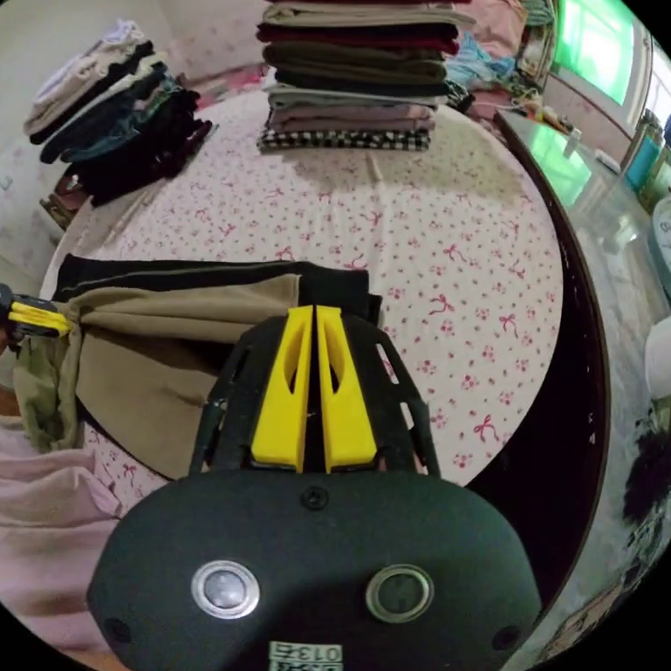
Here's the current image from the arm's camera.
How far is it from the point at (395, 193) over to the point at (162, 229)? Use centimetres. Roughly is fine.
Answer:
Estimated: 50 cm.
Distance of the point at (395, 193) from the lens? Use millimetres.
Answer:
It's 399 mm away.
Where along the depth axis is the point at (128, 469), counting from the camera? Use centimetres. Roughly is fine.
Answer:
I'd say 25 cm.
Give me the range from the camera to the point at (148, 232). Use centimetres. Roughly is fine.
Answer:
42 cm, roughly.
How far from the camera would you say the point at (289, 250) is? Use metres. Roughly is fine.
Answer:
Close to 0.37 m.
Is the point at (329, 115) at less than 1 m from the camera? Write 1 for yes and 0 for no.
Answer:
1
